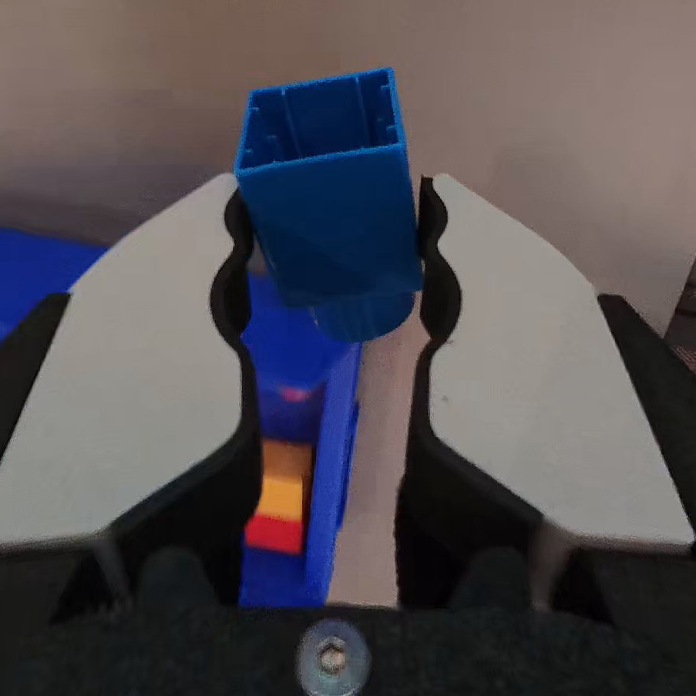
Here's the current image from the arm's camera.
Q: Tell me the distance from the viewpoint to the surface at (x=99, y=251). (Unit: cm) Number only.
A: 35.0
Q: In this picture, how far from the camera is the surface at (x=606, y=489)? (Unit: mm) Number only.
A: 70
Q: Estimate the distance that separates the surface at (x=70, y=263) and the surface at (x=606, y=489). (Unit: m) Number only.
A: 0.321
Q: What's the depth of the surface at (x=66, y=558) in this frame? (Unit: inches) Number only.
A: 2.6
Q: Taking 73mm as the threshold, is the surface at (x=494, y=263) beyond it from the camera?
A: yes
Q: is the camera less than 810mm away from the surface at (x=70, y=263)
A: yes
